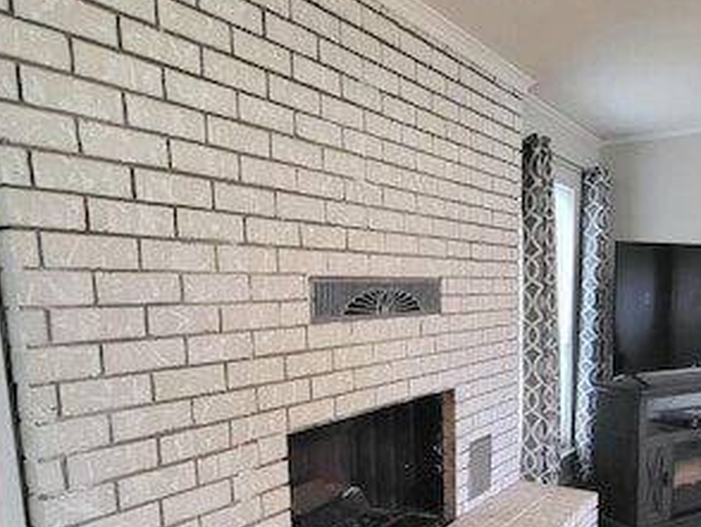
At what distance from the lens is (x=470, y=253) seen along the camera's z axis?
8.80 ft

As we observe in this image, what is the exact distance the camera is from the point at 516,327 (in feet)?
9.77

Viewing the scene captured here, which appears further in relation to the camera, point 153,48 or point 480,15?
point 480,15

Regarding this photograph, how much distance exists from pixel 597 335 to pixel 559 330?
0.28 metres

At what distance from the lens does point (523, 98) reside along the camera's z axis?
317 cm

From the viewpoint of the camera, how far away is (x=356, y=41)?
217 cm

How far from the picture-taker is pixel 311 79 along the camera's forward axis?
6.53 ft

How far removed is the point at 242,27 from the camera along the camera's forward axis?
5.94 ft

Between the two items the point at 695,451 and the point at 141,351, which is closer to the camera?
the point at 141,351

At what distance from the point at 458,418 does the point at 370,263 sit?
34.3 inches

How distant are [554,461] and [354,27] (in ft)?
8.29

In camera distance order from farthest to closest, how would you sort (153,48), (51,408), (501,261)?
(501,261) > (153,48) > (51,408)

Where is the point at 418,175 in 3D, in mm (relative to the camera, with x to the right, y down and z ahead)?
(293, -320, 2406)

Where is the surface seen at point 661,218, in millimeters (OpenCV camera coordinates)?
(2153, -312, 3871)

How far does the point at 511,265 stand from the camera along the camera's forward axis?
2.99 metres

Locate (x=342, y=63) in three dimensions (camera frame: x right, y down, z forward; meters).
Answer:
(0.01, -0.61, 2.11)

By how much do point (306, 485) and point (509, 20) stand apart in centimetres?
194

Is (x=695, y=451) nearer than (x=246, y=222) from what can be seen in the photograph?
No

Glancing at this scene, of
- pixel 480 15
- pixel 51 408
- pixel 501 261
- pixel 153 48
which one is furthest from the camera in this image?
pixel 501 261

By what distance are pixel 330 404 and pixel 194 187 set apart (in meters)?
0.76

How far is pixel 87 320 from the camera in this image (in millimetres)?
1389

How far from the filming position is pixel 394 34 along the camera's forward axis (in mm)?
2338

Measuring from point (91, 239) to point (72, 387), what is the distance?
1.04ft
